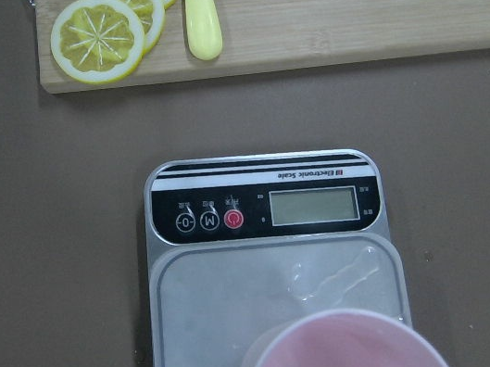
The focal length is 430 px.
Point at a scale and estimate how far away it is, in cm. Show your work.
Pixel: (262, 242)
Endpoints: (149, 285), (401, 267)
Span in pixels = √((401 - 149)² + (285 - 267)²) = 253 px
True span ≈ 14.2 cm
Distance = focal length · true span / span in pixels = 430 · 14.2 / 253 = 24.1 cm
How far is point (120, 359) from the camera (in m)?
0.262
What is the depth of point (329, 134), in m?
0.296
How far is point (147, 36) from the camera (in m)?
0.276
